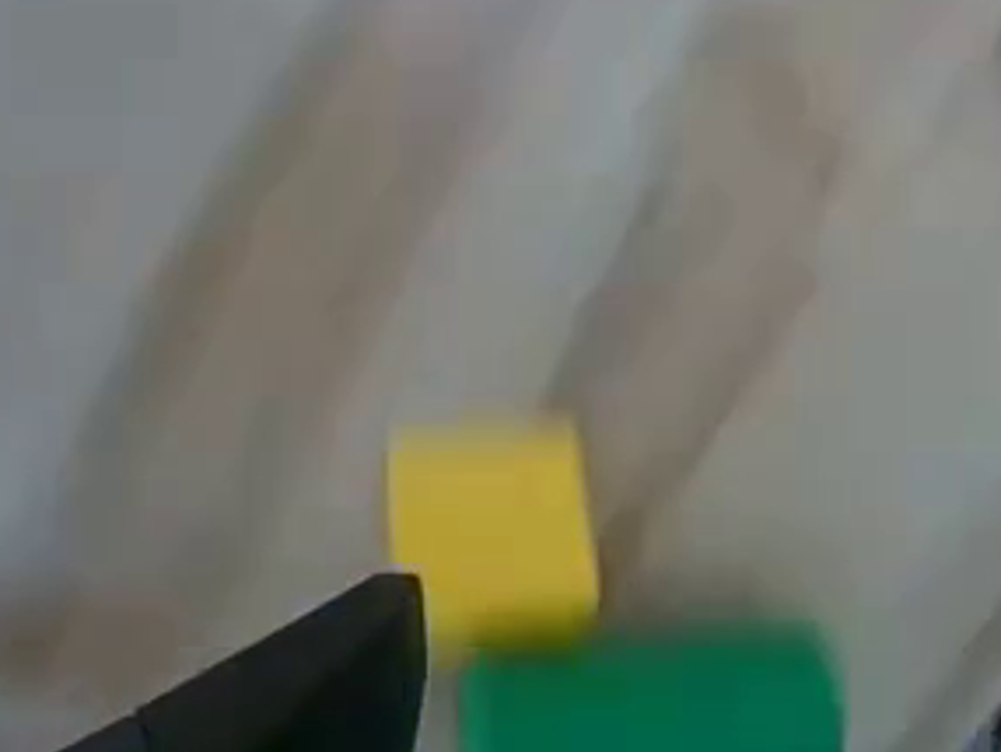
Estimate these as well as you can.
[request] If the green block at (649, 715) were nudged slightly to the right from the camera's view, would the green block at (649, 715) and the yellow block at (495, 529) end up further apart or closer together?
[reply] further apart
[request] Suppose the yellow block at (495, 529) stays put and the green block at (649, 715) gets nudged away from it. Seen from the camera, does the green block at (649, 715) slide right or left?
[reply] right
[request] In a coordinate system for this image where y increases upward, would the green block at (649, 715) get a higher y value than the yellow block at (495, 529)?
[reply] no
